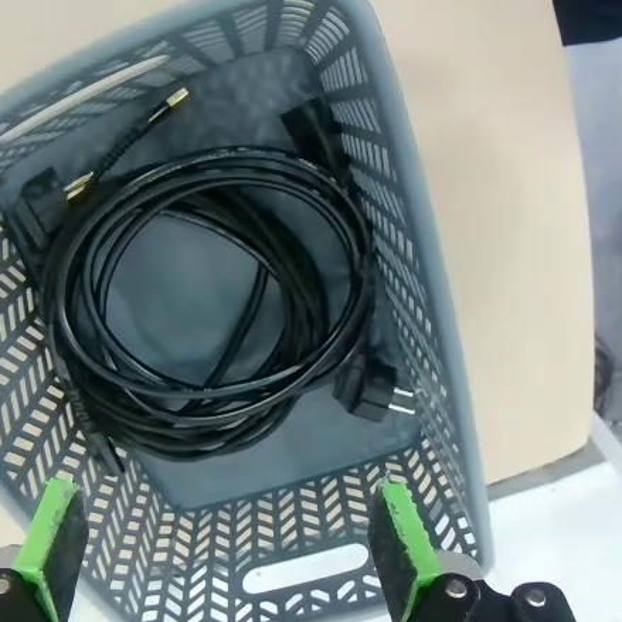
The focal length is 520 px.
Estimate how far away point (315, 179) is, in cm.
25.0
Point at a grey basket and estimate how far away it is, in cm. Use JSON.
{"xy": [167, 563], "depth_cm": 33.6}
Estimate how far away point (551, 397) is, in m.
0.364
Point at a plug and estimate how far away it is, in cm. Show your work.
Location: (366, 388)
Edge pixels: (353, 413), (396, 374)
Size in the image = √((396 - 353)² + (413 - 374)²) = 58 px
Real size ≈ 3.5 cm
Depth = focal length × real size / size in the image = 520 × 3.5 / 58 = 31.4 cm
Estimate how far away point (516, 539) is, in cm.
133.9
